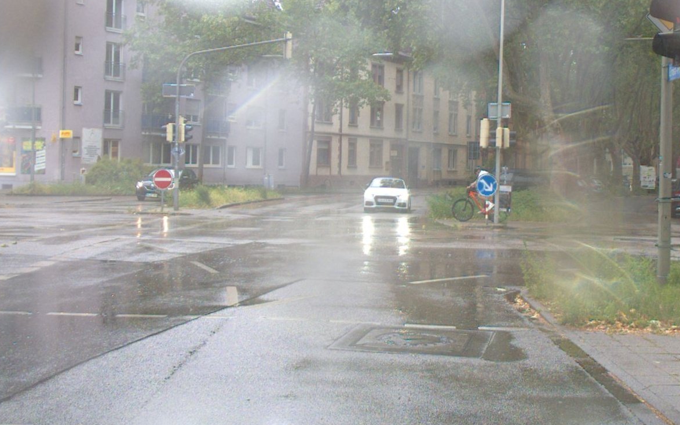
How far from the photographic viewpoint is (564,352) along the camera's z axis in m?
7.81

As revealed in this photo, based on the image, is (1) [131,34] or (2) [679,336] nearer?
(2) [679,336]

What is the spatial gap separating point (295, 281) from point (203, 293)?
1856 cm

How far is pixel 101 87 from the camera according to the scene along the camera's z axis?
55465mm

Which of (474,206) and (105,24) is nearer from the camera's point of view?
(474,206)

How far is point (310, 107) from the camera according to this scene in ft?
240

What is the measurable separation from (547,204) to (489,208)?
7.81 meters

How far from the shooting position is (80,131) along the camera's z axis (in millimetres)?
54414

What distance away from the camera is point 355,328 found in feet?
29.0

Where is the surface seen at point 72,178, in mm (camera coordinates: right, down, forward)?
(-15279, -1857, 54177)

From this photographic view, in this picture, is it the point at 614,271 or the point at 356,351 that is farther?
the point at 614,271

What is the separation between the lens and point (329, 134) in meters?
75.7

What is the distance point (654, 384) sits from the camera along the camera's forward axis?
685 centimetres

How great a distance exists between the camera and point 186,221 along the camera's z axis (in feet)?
98.5

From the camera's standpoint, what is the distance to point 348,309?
9917 millimetres

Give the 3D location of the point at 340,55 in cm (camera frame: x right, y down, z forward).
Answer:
(1, -1008, 6277)

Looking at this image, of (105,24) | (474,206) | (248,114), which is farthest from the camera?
(248,114)

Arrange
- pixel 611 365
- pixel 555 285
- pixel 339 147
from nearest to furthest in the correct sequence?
pixel 611 365 < pixel 555 285 < pixel 339 147

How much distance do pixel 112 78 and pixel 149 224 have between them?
2870 centimetres

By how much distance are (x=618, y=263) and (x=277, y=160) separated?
59.5 metres

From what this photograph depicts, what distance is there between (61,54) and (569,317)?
158ft

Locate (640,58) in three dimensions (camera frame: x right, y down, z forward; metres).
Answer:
(2.37, -1.15, 7.23)

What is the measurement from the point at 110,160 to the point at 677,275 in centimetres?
4166
